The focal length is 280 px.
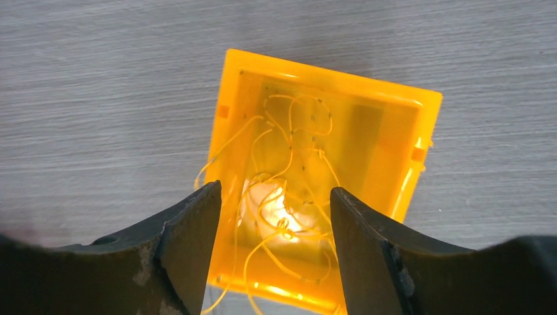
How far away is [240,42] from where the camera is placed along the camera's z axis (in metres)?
0.23

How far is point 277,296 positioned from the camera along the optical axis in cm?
21.5

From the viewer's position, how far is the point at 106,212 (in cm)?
26.6

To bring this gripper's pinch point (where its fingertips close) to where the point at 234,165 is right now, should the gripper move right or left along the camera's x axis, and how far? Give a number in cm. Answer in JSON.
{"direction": "left", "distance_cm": 3.0}

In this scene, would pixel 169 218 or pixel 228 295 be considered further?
pixel 228 295

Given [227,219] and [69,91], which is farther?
[69,91]

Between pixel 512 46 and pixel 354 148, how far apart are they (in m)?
0.14

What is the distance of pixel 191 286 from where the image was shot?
4.07 inches

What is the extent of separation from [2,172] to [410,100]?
356 millimetres

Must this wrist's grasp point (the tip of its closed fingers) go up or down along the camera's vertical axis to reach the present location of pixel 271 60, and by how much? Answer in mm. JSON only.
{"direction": "up", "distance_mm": 70}

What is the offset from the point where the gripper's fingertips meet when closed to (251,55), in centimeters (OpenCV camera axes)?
(-1.3, -7.3, 0.5)

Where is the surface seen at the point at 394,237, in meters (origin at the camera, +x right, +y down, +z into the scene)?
(0.032, 0.022, 0.080)

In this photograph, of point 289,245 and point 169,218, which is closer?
point 169,218

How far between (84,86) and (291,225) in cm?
22.0

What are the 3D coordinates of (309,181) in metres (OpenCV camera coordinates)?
(0.025, 0.020, 0.243)

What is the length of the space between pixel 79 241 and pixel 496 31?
1.327ft

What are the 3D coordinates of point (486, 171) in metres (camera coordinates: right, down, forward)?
(0.169, 0.011, 0.230)

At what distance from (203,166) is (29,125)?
16.7 centimetres

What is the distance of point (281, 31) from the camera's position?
8.93 inches

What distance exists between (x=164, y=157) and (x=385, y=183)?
0.18 m

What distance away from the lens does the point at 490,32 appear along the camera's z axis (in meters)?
0.21

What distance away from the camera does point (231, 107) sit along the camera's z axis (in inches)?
6.35

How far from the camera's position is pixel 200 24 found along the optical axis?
0.23 metres

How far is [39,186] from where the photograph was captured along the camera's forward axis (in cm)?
26.7

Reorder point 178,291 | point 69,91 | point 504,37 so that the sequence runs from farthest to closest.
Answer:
point 69,91, point 504,37, point 178,291

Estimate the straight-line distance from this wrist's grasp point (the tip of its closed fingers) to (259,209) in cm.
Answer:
10.5

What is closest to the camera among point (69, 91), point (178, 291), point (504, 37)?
point (178, 291)
